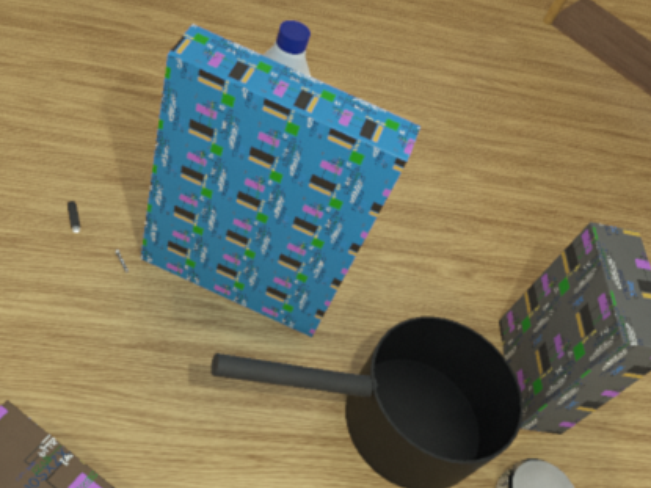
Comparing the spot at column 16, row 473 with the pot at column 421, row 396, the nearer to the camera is the spot at column 16, row 473.
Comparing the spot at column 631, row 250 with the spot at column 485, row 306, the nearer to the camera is the spot at column 631, row 250.
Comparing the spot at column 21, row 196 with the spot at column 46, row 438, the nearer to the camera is the spot at column 46, row 438.
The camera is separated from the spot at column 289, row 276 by 31.0 inches.
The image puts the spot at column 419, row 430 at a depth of 32.1 inches.
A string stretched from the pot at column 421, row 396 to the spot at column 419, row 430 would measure 1.8 inches.
